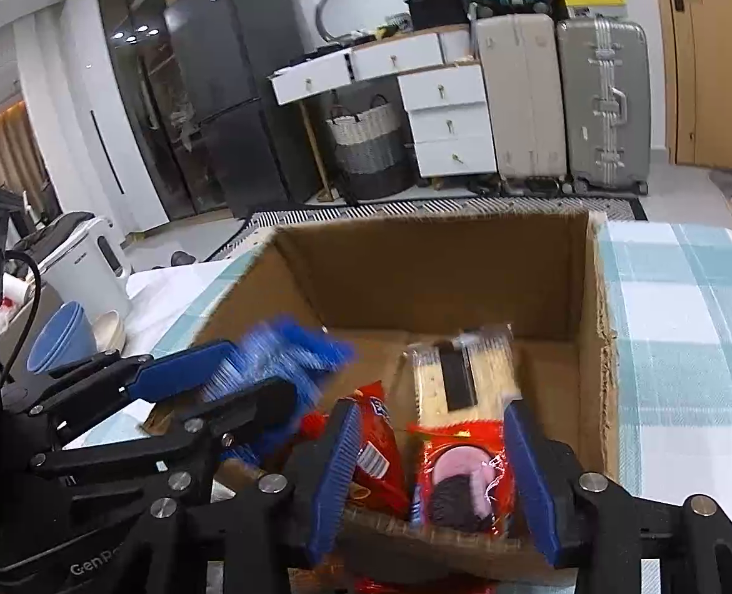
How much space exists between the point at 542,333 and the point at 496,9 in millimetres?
1997

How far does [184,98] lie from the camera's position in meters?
2.595

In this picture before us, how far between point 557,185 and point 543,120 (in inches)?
14.60

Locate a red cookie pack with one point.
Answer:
[464, 476]

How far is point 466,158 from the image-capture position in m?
1.968

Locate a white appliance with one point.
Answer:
[89,264]

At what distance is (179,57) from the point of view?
2.163 metres

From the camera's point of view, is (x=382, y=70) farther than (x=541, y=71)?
Yes

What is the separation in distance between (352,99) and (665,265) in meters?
2.390

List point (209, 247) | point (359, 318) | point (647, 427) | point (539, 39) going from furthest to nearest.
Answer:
point (209, 247) → point (539, 39) → point (359, 318) → point (647, 427)

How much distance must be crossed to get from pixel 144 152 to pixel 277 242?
3821mm

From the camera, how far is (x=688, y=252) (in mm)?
313

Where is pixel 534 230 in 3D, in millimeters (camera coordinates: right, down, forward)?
(101, -42, 214)

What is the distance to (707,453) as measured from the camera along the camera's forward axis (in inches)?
6.13

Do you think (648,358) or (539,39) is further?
(539,39)

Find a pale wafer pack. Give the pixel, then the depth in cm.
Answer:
(464, 376), 22.9 cm

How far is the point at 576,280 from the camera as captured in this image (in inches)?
8.56

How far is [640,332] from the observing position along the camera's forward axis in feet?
0.838

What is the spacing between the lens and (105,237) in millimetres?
869

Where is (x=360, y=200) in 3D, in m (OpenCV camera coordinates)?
(-0.046, -0.607, 2.368)

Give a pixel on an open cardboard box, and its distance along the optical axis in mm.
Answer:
(432, 264), 262 mm
